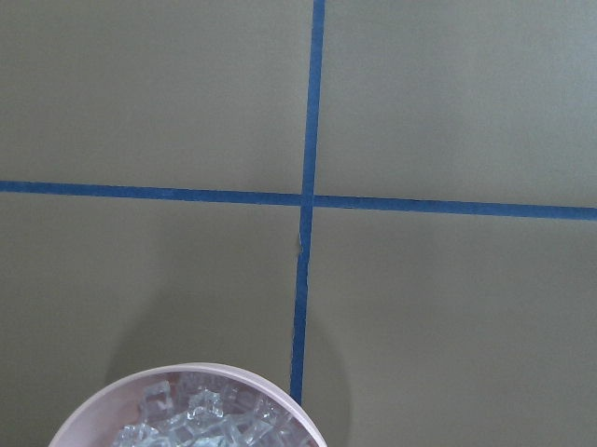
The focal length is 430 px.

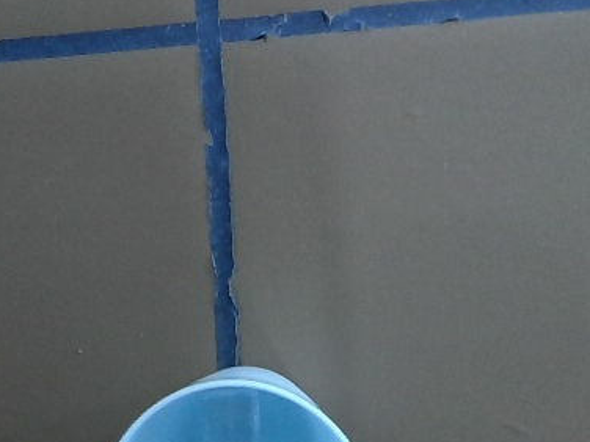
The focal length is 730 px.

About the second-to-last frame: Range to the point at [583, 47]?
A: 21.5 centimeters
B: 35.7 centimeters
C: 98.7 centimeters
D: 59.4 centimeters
B
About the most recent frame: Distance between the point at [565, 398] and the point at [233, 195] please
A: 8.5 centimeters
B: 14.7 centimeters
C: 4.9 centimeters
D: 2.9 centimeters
B
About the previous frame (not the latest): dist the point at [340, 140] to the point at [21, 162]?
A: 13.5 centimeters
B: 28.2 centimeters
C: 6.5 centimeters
B
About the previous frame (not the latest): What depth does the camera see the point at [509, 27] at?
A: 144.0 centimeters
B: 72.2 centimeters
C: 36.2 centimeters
C
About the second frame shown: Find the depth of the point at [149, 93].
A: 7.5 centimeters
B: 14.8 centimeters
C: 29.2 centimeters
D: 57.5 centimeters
C
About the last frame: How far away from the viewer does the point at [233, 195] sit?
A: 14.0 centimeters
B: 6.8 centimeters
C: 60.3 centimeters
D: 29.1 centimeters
D
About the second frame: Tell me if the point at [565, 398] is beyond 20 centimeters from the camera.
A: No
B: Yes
B
